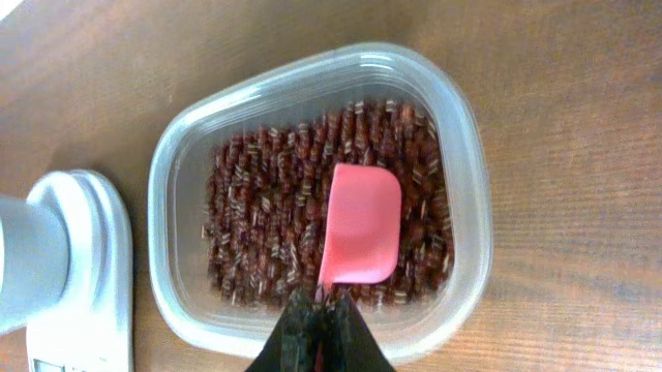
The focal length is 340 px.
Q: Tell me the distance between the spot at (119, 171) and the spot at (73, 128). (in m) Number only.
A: 0.111
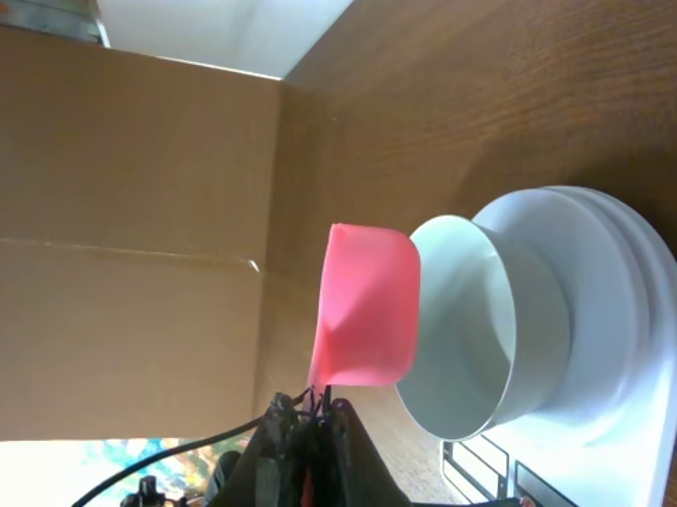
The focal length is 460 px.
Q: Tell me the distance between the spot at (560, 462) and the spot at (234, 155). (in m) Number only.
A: 0.876
